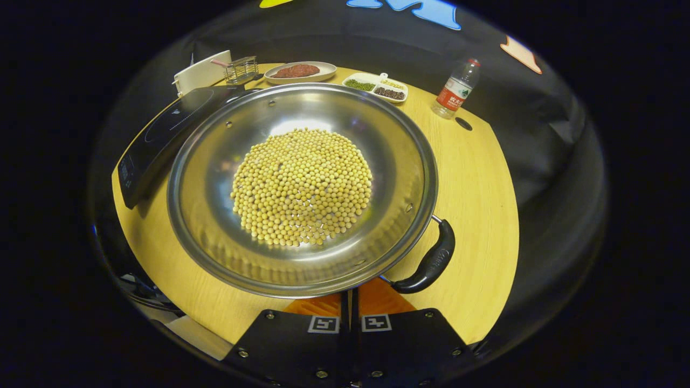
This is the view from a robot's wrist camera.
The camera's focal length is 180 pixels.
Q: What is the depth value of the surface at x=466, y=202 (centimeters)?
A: 22.2 centimeters
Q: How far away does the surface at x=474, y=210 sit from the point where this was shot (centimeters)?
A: 21.7 centimeters
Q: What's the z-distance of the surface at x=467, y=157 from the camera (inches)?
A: 10.9 inches
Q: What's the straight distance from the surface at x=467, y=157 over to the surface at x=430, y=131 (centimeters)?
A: 9.6 centimeters
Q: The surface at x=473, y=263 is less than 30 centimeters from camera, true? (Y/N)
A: Y
